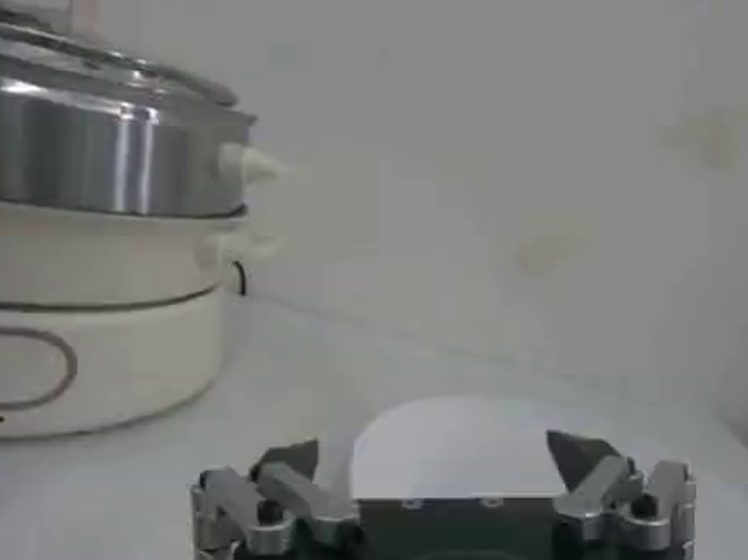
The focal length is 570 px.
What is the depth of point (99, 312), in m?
0.361
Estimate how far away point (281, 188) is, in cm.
72.1
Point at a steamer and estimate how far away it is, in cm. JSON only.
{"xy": [28, 154], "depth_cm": 30.8}
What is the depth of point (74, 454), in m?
0.363
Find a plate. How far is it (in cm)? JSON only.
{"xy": [442, 440], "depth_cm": 45.6}
